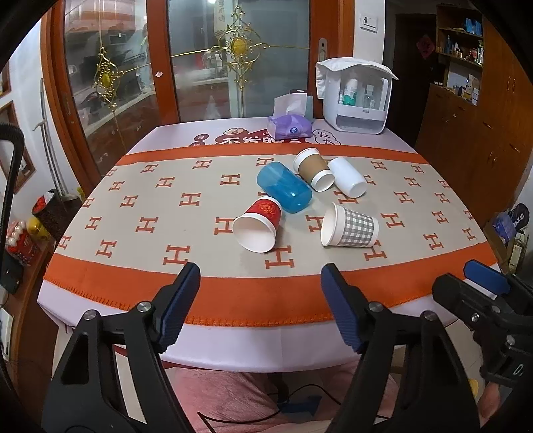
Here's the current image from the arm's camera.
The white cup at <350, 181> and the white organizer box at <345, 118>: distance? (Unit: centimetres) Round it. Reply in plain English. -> Measured point to point, the white cup at <350, 181> and the white organizer box at <345, 118> are 45 centimetres apart.
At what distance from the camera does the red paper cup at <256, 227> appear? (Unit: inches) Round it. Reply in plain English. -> The red paper cup at <256, 227> sits 13 inches from the camera.
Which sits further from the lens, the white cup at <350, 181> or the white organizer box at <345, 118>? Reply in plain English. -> Of the two, the white organizer box at <345, 118> and the white cup at <350, 181>, the farther is the white organizer box.
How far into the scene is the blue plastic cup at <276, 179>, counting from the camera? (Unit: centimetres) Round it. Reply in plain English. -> Looking through the camera, the blue plastic cup at <276, 179> is about 40 centimetres away.
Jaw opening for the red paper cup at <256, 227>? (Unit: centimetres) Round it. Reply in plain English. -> The red paper cup at <256, 227> is approximately 7 centimetres in width.
